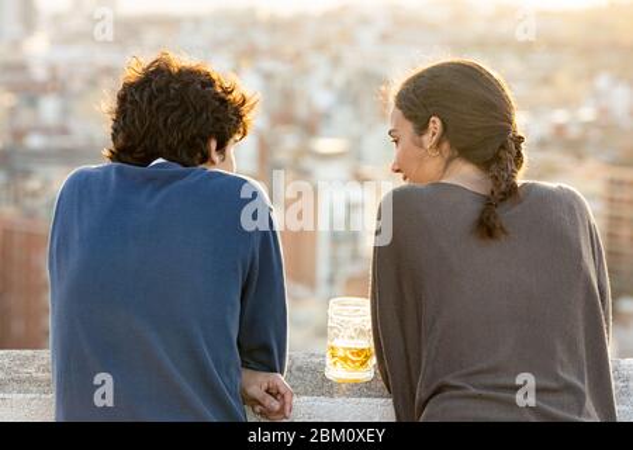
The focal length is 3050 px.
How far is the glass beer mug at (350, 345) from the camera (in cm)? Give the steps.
Opposite edges: (350, 296), (350, 382)
Actual size ≈ 12.7 cm
Size in the image = 382 - 296 = 86 px
Distance = focal length · actual size / size in the image = 3050 · 12.7 / 86 = 450.4 cm
